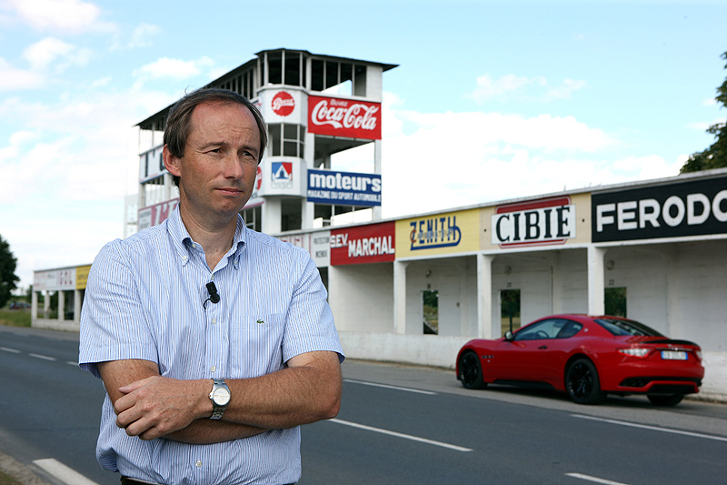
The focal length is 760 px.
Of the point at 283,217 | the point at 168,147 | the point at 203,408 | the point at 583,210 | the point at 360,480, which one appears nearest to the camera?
the point at 203,408

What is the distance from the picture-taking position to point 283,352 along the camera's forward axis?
7.14 feet

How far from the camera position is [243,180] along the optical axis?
215cm

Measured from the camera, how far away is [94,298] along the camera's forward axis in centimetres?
206

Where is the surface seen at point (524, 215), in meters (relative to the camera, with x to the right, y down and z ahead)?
(4.31, -0.73, 20.22)

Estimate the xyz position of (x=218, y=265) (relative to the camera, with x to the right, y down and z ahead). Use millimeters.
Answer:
(-406, 64, 2119)

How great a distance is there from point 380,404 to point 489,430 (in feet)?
9.25

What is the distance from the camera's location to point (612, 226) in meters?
17.7

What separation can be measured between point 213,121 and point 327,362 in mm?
762

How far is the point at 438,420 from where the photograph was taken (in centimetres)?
1041

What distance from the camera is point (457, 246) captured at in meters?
22.8

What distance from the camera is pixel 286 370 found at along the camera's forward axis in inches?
81.1

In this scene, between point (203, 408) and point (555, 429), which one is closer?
point (203, 408)

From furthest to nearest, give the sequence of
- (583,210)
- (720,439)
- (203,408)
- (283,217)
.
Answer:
(283,217) → (583,210) → (720,439) → (203,408)

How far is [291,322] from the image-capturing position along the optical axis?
7.14 feet

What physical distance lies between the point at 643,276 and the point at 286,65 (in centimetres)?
2394

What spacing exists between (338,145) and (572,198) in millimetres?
23384

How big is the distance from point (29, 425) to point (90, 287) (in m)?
9.05

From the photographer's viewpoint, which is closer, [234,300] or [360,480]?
[234,300]

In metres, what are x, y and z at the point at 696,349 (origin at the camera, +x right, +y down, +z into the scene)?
(5.56, 1.79, 12.64)

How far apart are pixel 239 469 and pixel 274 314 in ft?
1.40

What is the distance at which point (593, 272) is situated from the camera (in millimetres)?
18234

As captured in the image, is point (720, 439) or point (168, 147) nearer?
point (168, 147)
